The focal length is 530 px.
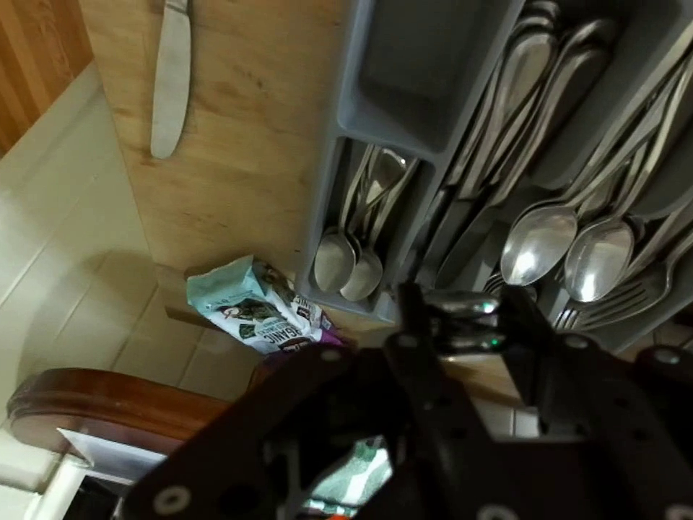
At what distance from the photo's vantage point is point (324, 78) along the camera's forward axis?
1.050 ft

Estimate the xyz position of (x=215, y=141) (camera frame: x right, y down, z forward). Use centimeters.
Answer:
(-9.4, -8.5, 38.3)

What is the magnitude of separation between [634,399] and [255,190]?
0.35 meters

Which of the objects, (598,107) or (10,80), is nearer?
(598,107)

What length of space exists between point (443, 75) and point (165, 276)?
1.208ft

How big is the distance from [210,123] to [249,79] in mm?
52

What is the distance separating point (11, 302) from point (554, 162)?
2.175 ft

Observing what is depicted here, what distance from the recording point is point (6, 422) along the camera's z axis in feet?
1.95

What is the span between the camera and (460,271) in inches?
16.40

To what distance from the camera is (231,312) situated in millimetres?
497

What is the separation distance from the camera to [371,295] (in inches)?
17.04

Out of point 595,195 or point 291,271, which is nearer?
point 595,195

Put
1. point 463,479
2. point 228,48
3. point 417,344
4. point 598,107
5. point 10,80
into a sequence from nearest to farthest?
point 463,479 → point 417,344 → point 598,107 → point 228,48 → point 10,80

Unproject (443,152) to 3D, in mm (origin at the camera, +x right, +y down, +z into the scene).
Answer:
(53, -59, 287)

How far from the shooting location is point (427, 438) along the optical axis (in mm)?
87

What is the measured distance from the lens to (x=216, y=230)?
46.6 cm

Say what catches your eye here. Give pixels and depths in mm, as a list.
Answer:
- table knife (172,79): 343 mm
- snack bag (258,310): 488 mm
- wooden counter (236,130): 370 mm
- grey cutlery tray (421,58): 292 mm

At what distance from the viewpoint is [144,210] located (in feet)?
1.53
